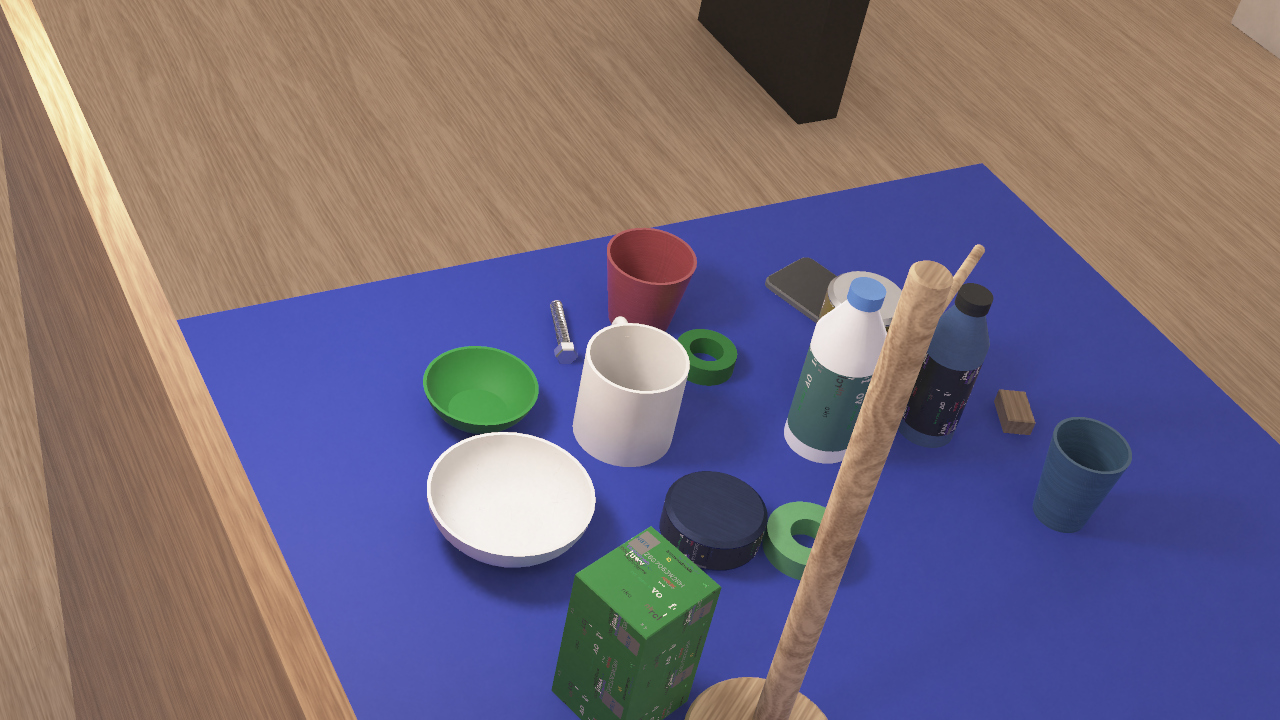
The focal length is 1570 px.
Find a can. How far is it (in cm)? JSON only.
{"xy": [714, 520], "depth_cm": 126.1}
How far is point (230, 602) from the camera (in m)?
0.773
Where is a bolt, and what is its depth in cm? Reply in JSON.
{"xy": [562, 335], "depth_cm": 143.0}
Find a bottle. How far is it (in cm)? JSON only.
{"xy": [837, 374], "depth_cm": 131.4}
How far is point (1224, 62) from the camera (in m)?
3.572
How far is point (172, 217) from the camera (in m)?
2.561
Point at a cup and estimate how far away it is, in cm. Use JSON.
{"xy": [649, 265], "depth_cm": 148.8}
